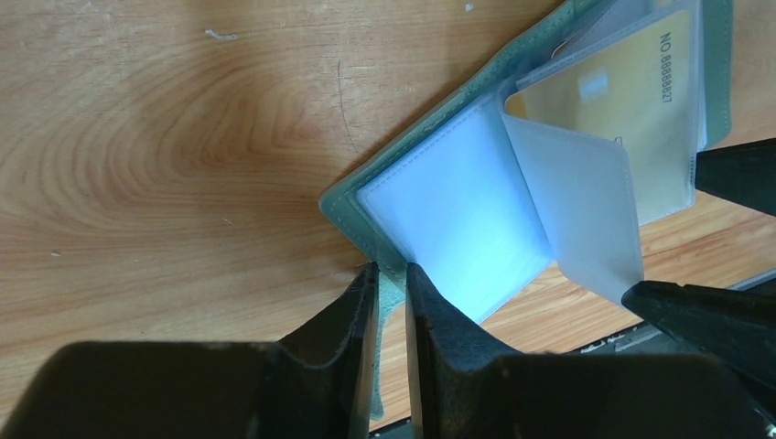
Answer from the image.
### How big is the sideways gap from the hand to the yellow card, and which way? Reply in plain English.
Relative to the jaws, the side-to-side position of the yellow card is 7.0 cm right.

### Along the approach direction, how far must the gripper still advance to reach the yellow card? Reply in plain English.
Measured along the approach axis, the fingertips are short of the yellow card by 2.8 cm.

